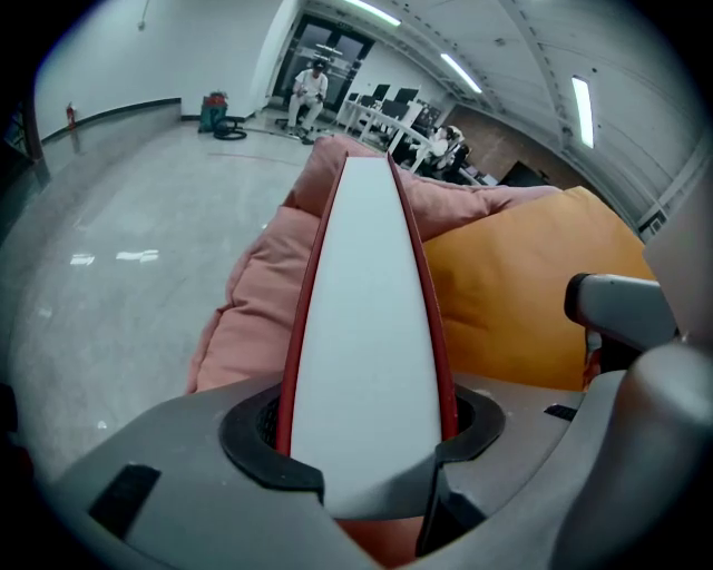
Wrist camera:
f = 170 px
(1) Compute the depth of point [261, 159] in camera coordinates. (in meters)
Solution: 1.142 meters
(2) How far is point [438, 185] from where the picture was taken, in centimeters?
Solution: 31.5 centimeters
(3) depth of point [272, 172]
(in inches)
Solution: 43.3 inches
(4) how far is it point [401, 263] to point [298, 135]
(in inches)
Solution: 108.1 inches
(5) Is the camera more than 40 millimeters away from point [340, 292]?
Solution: Yes
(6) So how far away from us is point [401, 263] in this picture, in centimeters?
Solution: 7.8 centimeters
